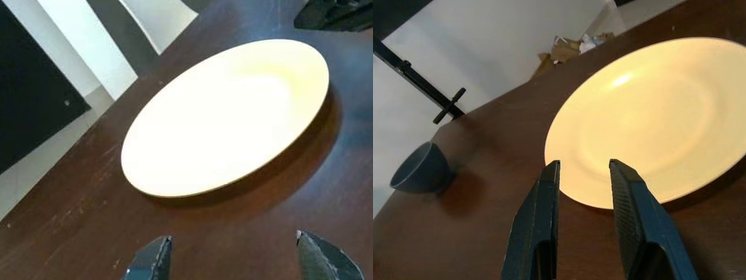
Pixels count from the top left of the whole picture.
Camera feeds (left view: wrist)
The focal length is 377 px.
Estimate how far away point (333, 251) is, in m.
0.09
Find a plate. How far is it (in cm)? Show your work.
Location: (225, 115)
Edges: (127, 180), (321, 56)
Span in pixels = sqrt((321 - 127)^2 + (180 - 56)^2) = 230 px
Actual span: about 20.8 cm
Distance = focal length * actual span / span in pixels = 377 * 20.8 / 230 = 34.1 cm
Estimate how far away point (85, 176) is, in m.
0.44
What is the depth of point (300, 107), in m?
0.31
